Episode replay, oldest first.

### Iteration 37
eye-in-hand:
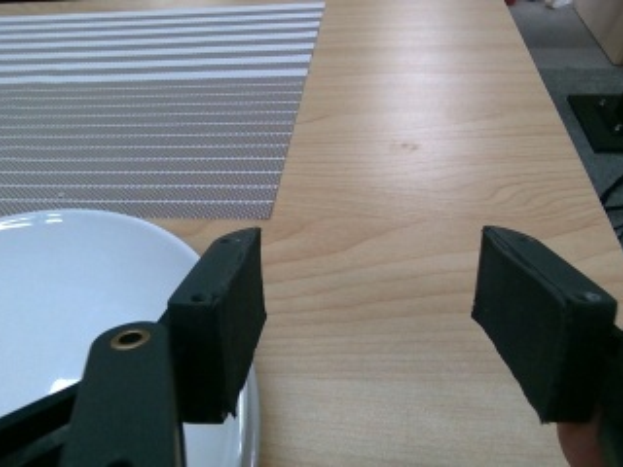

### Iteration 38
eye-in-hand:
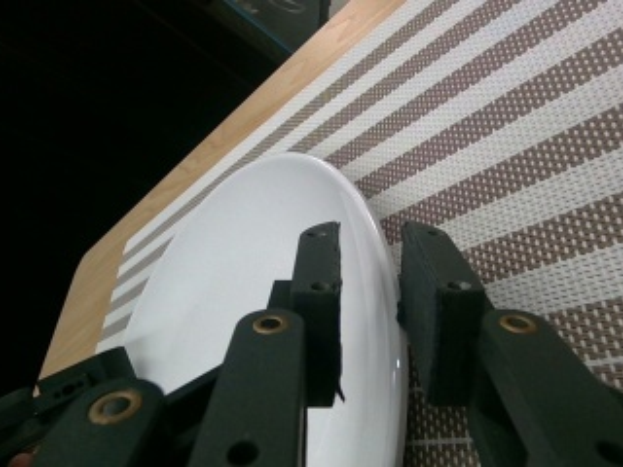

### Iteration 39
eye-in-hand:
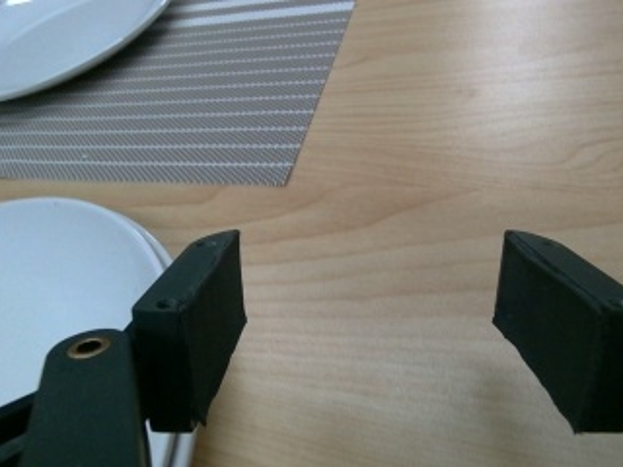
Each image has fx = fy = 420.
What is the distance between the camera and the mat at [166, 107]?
About 25.6 centimeters.
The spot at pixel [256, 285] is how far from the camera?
About 16.6 centimeters.
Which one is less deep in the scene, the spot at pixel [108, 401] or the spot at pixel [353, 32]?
The spot at pixel [108, 401].
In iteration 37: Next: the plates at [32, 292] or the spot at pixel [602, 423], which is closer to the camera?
The spot at pixel [602, 423].
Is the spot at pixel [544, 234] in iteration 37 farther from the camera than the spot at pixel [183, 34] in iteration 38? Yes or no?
No.
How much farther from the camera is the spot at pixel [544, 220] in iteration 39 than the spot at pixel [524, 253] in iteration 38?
4.6 centimeters.
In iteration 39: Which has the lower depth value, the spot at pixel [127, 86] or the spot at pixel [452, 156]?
The spot at pixel [452, 156].
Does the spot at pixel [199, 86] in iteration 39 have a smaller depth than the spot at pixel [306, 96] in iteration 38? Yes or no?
No.
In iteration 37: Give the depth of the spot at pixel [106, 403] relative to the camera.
About 5.6 centimeters.
